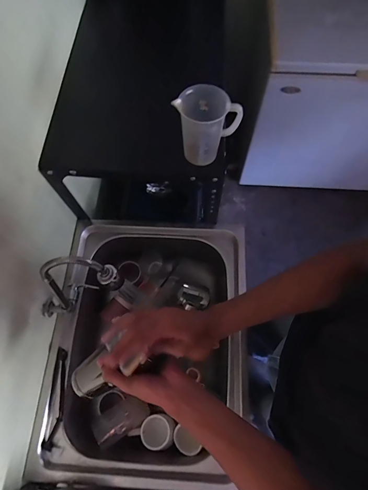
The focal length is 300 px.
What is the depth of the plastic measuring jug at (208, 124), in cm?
59.0
